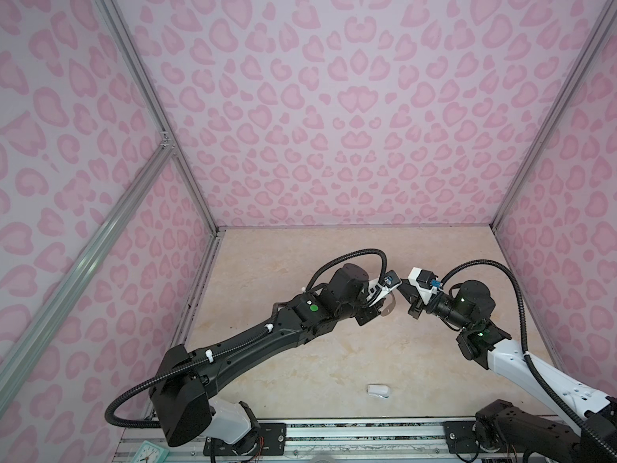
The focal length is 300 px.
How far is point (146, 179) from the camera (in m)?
0.806
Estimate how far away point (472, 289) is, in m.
0.599
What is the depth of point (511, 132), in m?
0.953
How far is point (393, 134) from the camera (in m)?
0.963
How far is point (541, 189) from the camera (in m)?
0.999
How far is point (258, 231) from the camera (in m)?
1.223
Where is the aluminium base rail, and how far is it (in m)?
(523, 441), 0.581 m
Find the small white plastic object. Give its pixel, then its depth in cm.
(375, 390), 81.0 cm
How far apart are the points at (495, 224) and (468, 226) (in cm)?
11.0
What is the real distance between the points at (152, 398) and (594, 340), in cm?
105.4
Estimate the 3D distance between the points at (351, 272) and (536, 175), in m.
0.846
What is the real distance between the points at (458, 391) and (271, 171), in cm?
92.5
